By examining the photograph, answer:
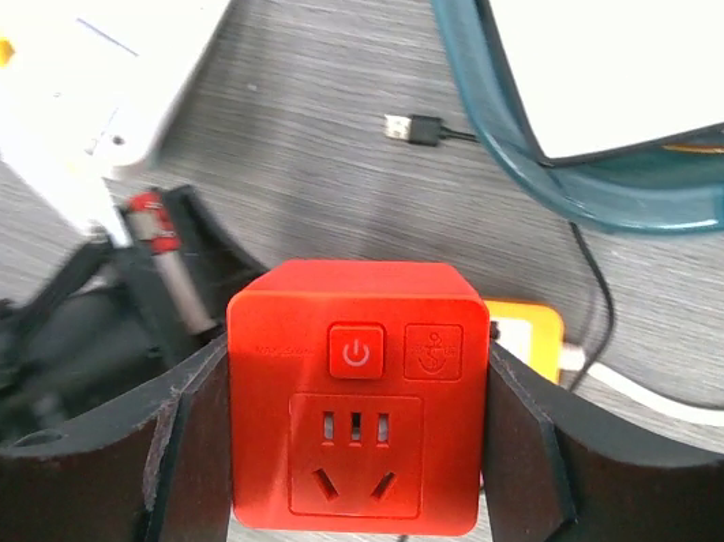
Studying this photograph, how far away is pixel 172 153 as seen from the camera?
328 millimetres

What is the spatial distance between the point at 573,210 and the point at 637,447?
5.14 inches

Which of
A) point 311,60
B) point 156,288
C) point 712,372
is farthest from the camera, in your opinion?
point 311,60

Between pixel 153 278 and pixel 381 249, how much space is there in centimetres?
14.5

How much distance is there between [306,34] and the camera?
0.305m

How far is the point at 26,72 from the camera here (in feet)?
0.605

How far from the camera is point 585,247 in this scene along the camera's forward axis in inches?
10.39

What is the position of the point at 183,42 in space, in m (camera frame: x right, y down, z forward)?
(-0.091, -0.116, 0.274)

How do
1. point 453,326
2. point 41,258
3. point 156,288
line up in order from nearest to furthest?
point 453,326, point 156,288, point 41,258

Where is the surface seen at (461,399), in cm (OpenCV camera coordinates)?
(2.2, 2.8, 11.6)

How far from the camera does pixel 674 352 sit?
0.829 feet

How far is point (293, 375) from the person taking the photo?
12.0cm

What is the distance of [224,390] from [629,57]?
17.4 cm

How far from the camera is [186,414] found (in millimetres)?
95

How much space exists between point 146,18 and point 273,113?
0.257 feet

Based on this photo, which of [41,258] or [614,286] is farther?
[41,258]

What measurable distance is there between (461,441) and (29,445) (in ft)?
0.269

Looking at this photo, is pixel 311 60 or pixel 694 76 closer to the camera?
pixel 694 76

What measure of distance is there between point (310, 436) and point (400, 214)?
187mm

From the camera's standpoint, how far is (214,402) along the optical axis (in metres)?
0.113

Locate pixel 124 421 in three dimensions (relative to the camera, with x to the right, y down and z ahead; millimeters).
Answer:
(-38, 24, 85)

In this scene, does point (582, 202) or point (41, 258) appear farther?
point (41, 258)

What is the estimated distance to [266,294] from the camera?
121 mm
